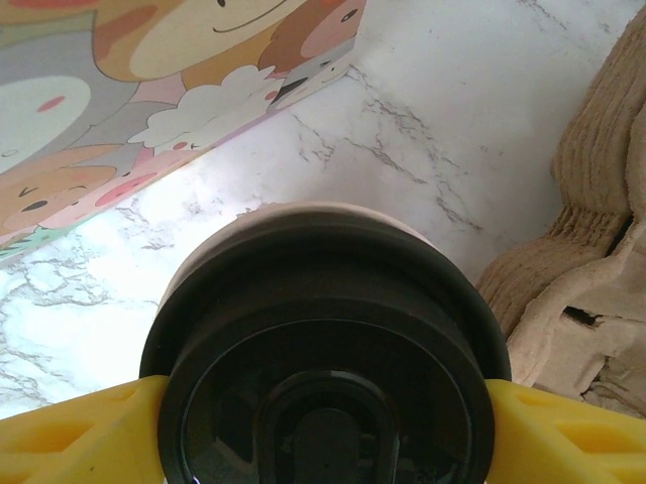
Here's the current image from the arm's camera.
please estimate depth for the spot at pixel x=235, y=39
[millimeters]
86 millimeters

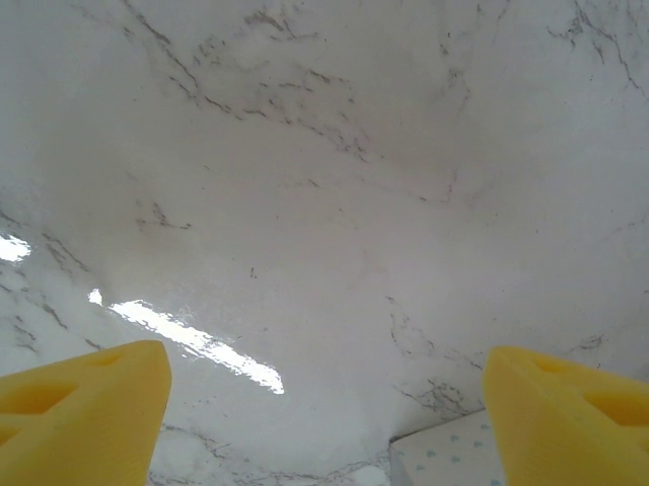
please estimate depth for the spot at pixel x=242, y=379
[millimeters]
139 millimeters

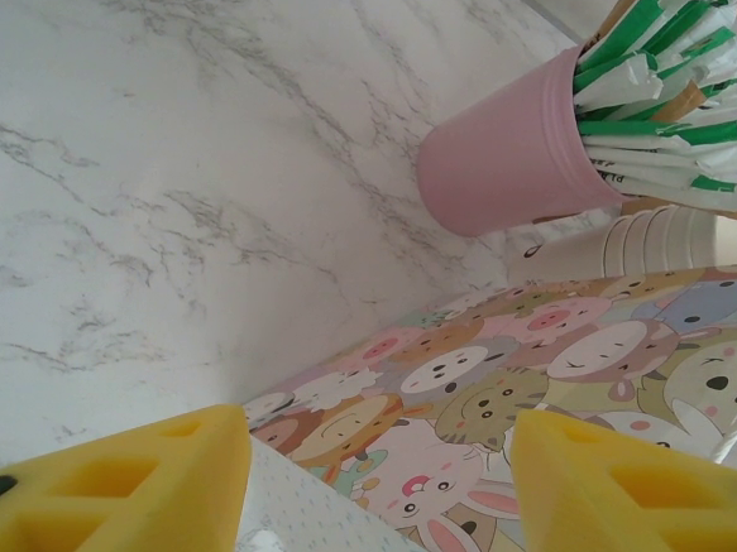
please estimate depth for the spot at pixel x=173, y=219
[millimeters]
322 millimeters

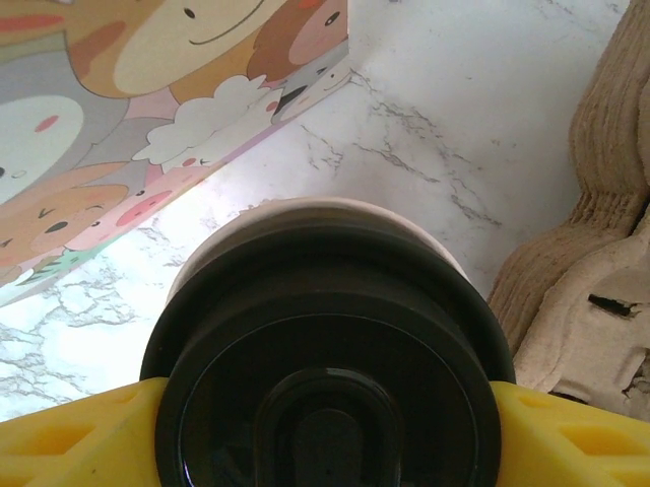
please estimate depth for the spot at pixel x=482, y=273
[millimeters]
210 millimeters

